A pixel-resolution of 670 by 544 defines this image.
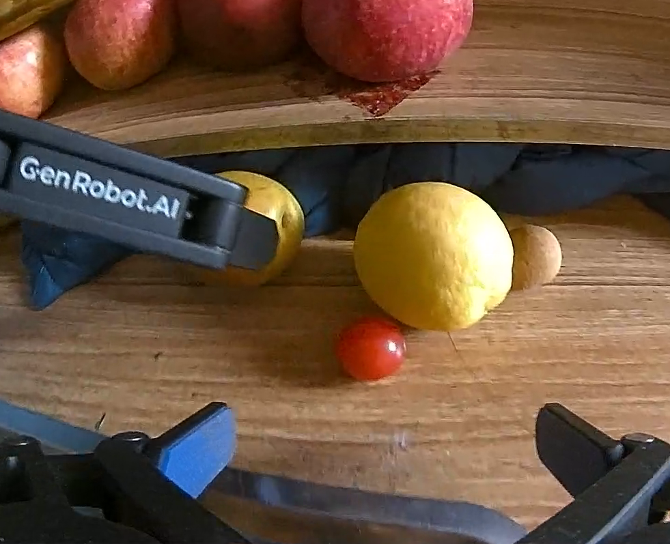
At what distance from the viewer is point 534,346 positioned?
187 millimetres

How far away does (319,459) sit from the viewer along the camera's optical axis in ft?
0.576

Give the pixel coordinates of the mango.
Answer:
[282,218]

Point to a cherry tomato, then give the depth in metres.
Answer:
(370,347), 0.180 metres

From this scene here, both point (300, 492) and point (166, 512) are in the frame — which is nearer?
point (166, 512)

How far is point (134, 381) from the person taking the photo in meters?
0.210

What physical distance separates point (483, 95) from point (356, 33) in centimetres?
5.5

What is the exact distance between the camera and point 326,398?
19.0 centimetres

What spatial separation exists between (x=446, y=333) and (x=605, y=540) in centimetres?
14.3

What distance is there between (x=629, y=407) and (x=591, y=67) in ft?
0.473

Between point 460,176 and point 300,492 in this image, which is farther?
point 460,176

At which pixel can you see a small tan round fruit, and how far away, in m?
[535, 259], 0.191 m

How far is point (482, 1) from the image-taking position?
0.749ft

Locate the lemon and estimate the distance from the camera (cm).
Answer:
[432, 254], 16.8 cm

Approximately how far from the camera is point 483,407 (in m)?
0.176

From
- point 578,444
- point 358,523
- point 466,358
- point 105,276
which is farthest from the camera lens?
point 105,276

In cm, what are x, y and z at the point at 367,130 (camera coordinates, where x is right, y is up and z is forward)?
(1.2, 5.4, 19.1)

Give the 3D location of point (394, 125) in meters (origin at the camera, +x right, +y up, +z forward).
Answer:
(0.022, 0.056, 0.187)

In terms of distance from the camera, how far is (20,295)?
25.7 centimetres

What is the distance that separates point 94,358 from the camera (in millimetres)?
221

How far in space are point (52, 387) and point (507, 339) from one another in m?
0.209
